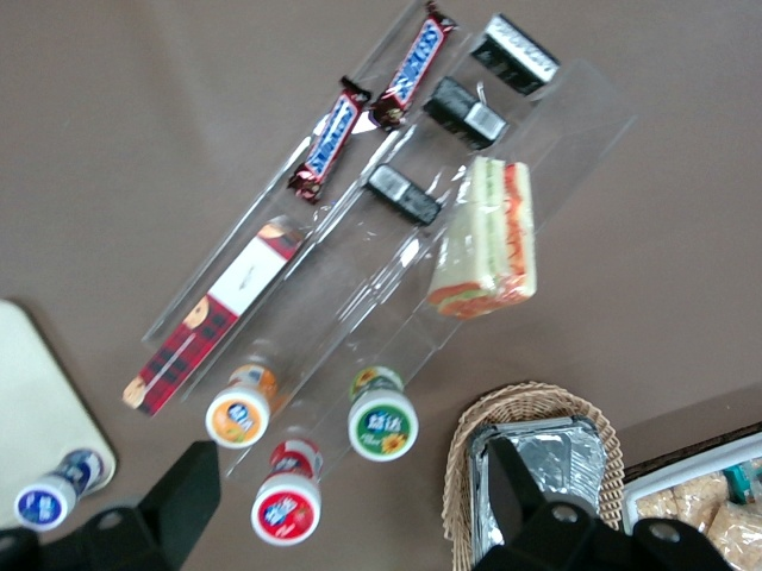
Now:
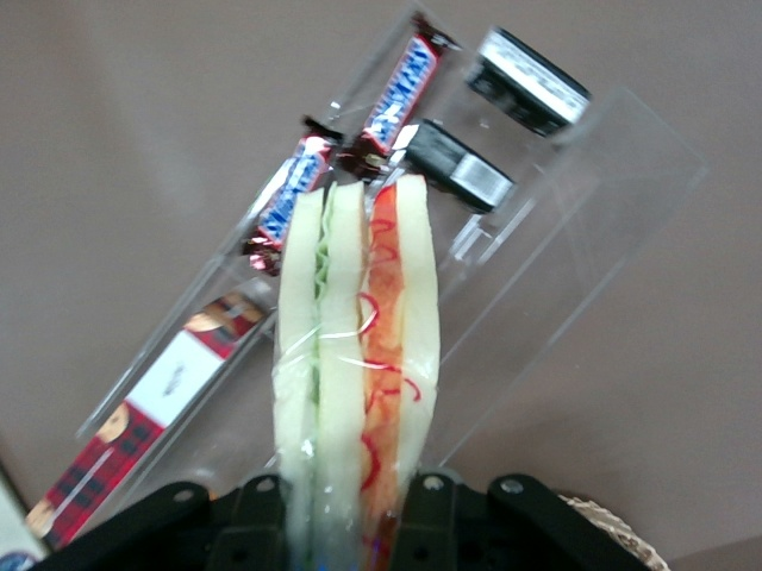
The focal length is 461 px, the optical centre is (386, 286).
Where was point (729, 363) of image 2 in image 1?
[655, 278]
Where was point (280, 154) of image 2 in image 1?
[315, 108]
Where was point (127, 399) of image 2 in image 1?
[209, 292]
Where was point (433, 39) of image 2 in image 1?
[441, 21]
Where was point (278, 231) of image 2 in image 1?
[319, 167]
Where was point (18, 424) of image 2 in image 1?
[85, 336]
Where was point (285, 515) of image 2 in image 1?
on the gripper
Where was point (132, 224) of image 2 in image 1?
[190, 164]
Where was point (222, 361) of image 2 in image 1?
[285, 261]
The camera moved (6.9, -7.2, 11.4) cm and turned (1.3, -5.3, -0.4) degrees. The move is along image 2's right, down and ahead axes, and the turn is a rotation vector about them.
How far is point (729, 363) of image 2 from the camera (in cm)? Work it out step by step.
Match in image 1: (655, 278)
Lens distortion: small
With the camera's turn undone = (655, 278) rotated by (-1.3, 5.3, 0.4) degrees = (716, 290)
Shift in y = 290 - 363 = -73 px
Pixels from centre = 290 - 286 = 4 px
Depth = (focal length × move down - pixels from centre × move ahead) / shift = (461 × (-7.2) - 4 × 11.4) / (-73) = (-3319.2 - 45.6) / (-73) = -3364.8 / (-73) = 46.1 cm
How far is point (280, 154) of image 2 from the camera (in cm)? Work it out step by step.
Match in image 1: (315, 108)
Lens distortion: small
With the camera's turn undone = (315, 108) rotated by (-1.3, 5.3, 0.4) degrees = (360, 121)
Shift in x = 360 - 280 = 80 px
Pixels from centre = 360 - 386 = -26 px
Depth = (focal length × move right - pixels from centre × move ahead) / shift = (461 × 6.9 - (-26) × 11.4) / 80 = (3180.9 - (-296.4)) / 80 = 3477.3 / 80 = 43.5 cm
